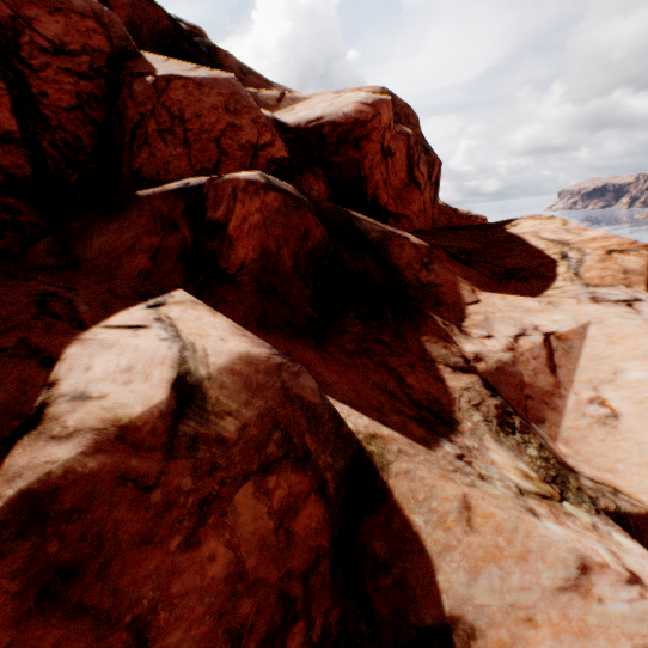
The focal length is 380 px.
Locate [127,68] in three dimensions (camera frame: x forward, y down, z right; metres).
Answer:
(12.71, -8.50, -6.57)

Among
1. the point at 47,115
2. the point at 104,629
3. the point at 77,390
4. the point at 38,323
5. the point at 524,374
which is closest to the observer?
the point at 104,629

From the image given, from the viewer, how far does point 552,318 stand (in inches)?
407

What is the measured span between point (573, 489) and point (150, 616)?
6.35m

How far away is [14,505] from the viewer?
10.2ft

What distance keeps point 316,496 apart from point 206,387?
1.88 meters

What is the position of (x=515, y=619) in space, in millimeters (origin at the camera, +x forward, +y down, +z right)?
(4225, 3265, 2108)

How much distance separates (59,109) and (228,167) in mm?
5189

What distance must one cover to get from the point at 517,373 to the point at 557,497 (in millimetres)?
3268

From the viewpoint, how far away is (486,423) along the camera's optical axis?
7183 millimetres

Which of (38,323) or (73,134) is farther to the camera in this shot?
(73,134)

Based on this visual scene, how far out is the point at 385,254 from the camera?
1093 cm

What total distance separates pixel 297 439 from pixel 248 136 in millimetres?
10693

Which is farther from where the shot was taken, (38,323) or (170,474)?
(38,323)

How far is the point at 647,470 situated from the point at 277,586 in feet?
23.4

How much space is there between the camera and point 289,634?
3905 mm

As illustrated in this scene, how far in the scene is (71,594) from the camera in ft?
10.0

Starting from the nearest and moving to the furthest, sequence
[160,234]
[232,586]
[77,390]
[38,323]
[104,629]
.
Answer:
[104,629] → [232,586] → [77,390] → [38,323] → [160,234]

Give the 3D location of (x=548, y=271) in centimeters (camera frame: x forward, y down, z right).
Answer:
(1279, -170, 733)

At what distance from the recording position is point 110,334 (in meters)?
5.09

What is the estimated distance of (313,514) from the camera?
4521 millimetres

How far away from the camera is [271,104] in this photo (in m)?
17.1
